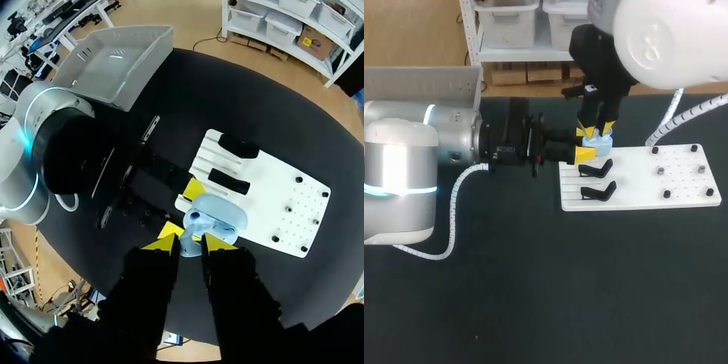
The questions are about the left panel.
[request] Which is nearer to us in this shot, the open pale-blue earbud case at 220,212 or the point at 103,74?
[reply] open pale-blue earbud case at 220,212
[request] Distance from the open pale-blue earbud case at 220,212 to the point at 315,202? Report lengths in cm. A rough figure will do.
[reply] 27
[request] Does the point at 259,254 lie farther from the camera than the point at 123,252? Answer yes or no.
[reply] no
